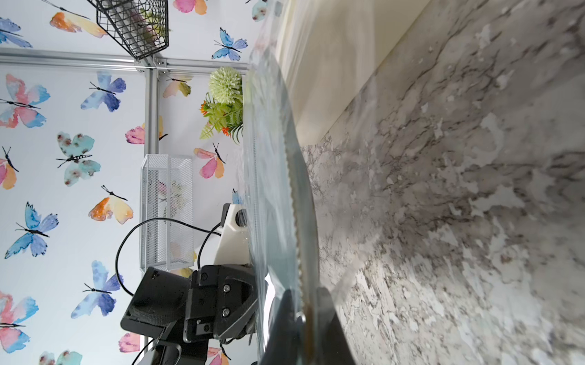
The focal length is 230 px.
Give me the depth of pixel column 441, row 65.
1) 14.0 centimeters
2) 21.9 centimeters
1)
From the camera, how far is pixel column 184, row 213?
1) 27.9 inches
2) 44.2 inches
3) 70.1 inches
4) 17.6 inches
1)
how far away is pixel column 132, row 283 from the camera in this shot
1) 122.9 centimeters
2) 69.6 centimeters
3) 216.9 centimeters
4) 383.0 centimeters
2)
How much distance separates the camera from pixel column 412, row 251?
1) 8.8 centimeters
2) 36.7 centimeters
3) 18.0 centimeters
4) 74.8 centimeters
3)
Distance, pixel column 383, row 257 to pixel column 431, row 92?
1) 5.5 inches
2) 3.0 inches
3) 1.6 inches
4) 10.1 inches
1)
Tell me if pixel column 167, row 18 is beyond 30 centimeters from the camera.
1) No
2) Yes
2)
